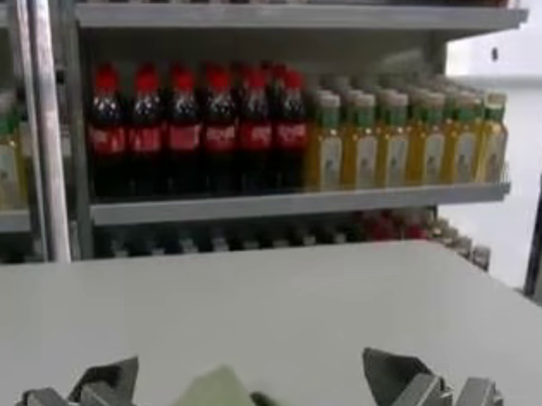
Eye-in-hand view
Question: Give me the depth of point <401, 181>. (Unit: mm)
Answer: approx. 1214 millimetres

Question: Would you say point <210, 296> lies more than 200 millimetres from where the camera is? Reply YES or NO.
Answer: YES

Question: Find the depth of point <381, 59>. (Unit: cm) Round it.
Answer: approx. 152 centimetres

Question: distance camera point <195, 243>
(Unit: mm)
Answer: approx. 1285 millimetres

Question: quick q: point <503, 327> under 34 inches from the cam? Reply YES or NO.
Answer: YES

